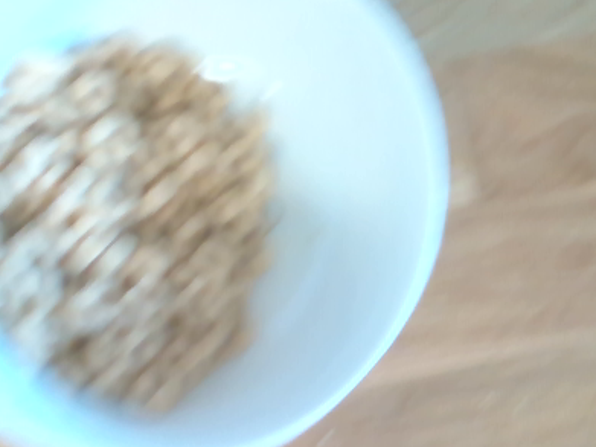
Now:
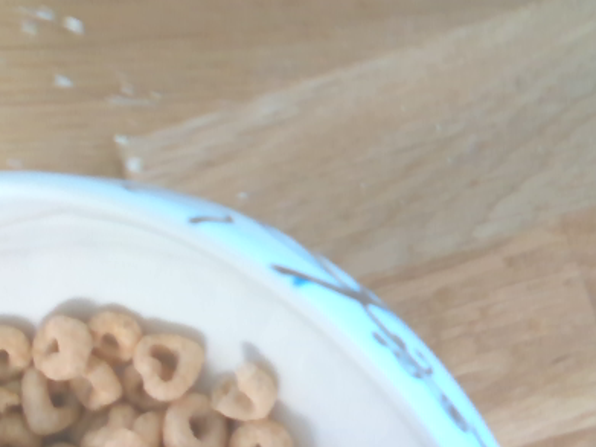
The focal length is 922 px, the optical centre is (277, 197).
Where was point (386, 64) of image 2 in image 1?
out of view
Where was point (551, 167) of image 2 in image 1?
[449, 21]
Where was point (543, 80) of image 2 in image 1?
out of view
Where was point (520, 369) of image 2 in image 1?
hidden
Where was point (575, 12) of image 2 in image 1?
out of view
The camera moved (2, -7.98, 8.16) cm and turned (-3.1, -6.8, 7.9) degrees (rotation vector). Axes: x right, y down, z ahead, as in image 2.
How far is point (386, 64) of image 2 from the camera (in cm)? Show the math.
Match in image 1: out of view, so can't triangulate
Depth ≈ 22.9 cm
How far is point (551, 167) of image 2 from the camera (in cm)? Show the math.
Match in image 1: (449, 21)
Lens distortion: small
Corrected for the turn = (449, 21) rotated by (3.1, 6.8, -7.9) degrees = (537, -68)
Parallax in y = -68 - 167 = -235 px
Pixels from centre = -68 - 197 = -265 px
Depth = (focal length × move down - pixels from centre × move ahead) / parallax = (922 × (-7.98) - (-265) × 8.16) / (-235) = (-7357.56 - (-2162.4)) / (-235) = -5195.16 / (-235) = 22.1 cm
